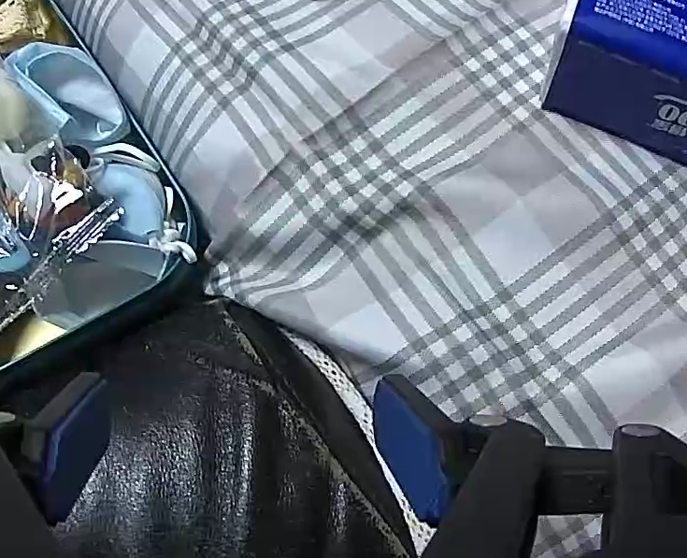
Question: In this image, which is closer: the point at <48, 298> or the point at <87, 28>? Reply in plain English.
Answer: The point at <48, 298> is closer to the camera.

Question: The point at <366, 149> — depth? Reply in plain English.
Answer: Maybe 28.5 cm.

Question: Does the camera see the point at <41, 276> from a shorter distance than the point at <517, 479>?
Answer: No.

Question: What's the distance to the point at <214, 165> from the camera position? Reply in plain English.
Answer: Around 30.6 cm.

Question: Depth estimate for the point at <272, 478>, please. Reply in plain English.
Answer: I'd estimate 24.8 cm.

Question: The point at <214, 165> from the point at <366, 149>, distance? Reply in plain English.
Answer: Looks like 7.1 cm.

